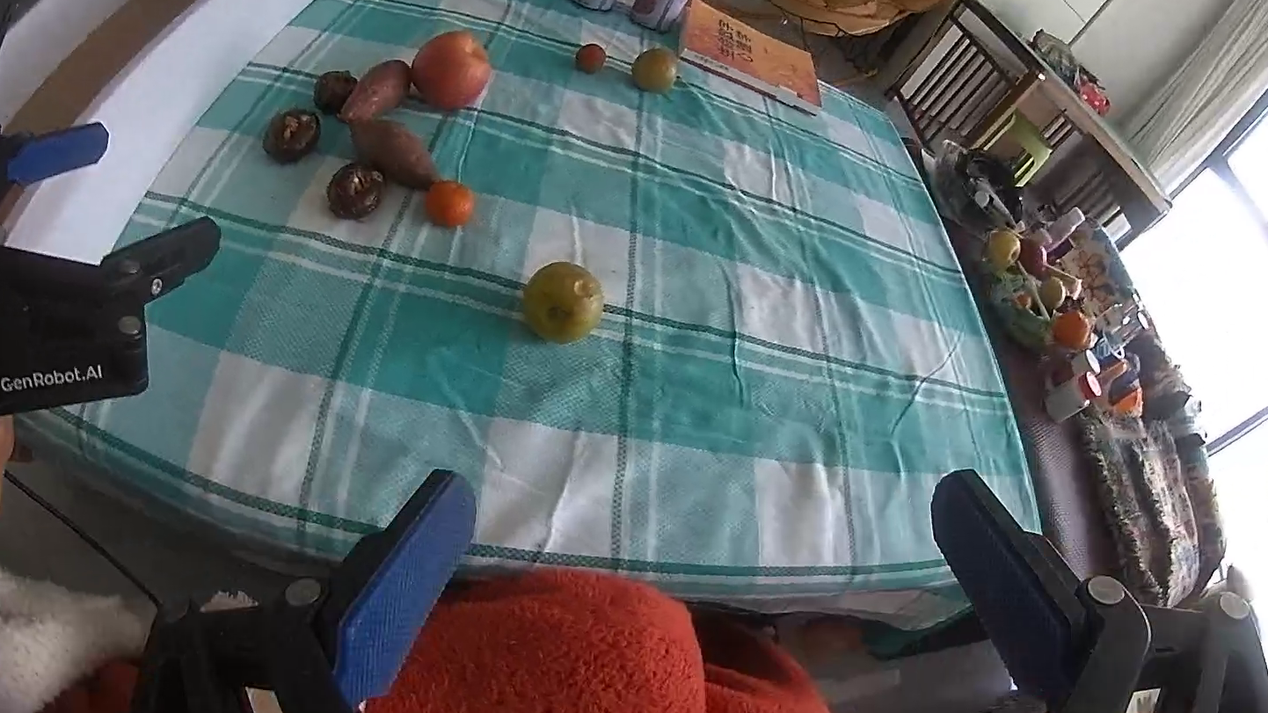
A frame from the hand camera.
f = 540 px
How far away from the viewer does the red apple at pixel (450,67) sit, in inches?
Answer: About 14.4in.
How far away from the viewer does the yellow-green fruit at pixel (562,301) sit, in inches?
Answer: About 12.2in.
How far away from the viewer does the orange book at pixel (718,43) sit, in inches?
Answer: About 25.4in.
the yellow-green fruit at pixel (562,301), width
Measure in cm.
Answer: Approximately 5.0cm.
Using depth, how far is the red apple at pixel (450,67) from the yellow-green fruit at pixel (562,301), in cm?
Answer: They're about 23.2cm apart.
